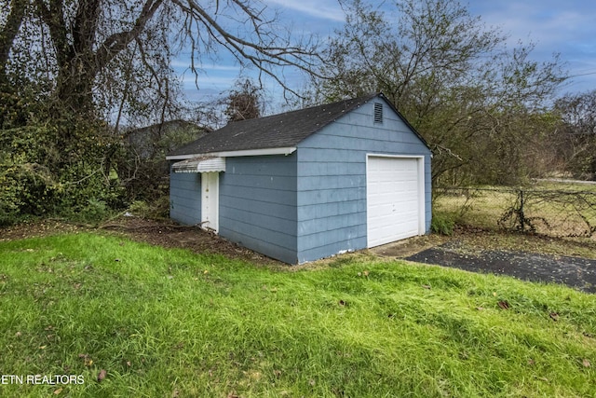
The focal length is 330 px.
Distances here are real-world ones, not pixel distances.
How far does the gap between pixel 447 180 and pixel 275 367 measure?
30.1ft

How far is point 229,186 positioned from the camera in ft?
24.7

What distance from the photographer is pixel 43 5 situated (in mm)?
8844

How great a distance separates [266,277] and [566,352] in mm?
3402

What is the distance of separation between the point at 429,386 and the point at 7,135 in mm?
10489

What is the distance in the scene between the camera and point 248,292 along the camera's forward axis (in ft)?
13.5

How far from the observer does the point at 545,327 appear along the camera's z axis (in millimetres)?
3219

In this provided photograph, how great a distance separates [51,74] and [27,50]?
0.75 metres

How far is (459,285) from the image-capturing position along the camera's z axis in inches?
170

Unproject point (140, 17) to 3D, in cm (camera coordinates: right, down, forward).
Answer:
(-496, -570, 1049)

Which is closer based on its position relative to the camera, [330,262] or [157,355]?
[157,355]

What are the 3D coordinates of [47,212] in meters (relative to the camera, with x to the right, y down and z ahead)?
(-6.90, 0.36, 9.19)

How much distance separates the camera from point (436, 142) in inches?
377

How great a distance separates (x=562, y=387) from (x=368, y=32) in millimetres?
9658

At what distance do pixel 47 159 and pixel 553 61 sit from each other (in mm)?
13301

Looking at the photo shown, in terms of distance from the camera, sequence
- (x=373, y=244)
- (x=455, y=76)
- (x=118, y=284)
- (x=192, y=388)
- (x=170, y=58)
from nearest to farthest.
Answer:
(x=192, y=388) < (x=118, y=284) < (x=373, y=244) < (x=455, y=76) < (x=170, y=58)

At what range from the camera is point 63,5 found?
359 inches

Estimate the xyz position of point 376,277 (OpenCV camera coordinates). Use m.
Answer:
(1.13, 1.13, 4.82)

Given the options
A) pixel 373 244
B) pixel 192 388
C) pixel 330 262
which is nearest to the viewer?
pixel 192 388

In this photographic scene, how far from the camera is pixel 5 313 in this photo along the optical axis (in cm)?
326

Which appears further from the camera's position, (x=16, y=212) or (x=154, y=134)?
(x=154, y=134)

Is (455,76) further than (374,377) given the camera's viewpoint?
Yes

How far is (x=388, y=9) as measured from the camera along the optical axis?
942 centimetres
